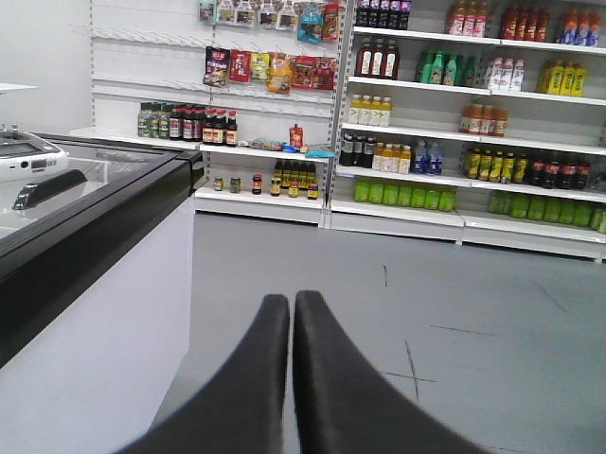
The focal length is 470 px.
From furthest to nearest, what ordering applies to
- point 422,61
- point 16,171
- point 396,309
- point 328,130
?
point 328,130, point 422,61, point 396,309, point 16,171

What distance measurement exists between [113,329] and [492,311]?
1.95m

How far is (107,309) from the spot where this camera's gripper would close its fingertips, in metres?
0.60

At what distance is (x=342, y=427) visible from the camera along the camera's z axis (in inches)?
2.69

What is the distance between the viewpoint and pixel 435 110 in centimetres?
322.5

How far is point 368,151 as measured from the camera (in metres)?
3.13

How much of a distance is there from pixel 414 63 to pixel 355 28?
1.765ft

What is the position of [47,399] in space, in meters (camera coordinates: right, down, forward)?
(-0.267, 0.210, 0.514)

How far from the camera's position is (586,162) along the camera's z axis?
311.3 cm

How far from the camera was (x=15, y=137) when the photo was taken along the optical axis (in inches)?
31.06

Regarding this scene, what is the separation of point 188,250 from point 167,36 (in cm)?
258.4

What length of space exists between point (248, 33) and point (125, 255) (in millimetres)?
2798

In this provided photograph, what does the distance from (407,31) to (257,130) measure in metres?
1.21

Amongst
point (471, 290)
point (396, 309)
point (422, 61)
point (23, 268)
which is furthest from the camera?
point (422, 61)

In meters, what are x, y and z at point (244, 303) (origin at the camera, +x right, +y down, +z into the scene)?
(-0.213, 0.420, 2.040)

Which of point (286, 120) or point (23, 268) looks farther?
point (286, 120)

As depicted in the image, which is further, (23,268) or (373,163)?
(373,163)

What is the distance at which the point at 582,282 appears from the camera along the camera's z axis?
2.65m

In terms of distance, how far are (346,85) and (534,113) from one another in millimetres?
1275

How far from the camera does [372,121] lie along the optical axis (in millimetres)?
3007

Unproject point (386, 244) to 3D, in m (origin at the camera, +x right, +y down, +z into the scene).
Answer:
(0.585, 0.236, 2.940)

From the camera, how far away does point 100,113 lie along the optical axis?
343.7cm

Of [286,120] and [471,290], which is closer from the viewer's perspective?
[471,290]

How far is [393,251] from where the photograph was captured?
2.84 m

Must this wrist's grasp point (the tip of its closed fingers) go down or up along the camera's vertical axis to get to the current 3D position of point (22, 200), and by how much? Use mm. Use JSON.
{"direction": "up", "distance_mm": 38}

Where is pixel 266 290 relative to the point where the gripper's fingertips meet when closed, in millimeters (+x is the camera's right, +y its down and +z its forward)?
(-126, 360, 2051)

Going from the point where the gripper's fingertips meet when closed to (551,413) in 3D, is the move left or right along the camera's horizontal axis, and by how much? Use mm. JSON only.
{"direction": "right", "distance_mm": 835}
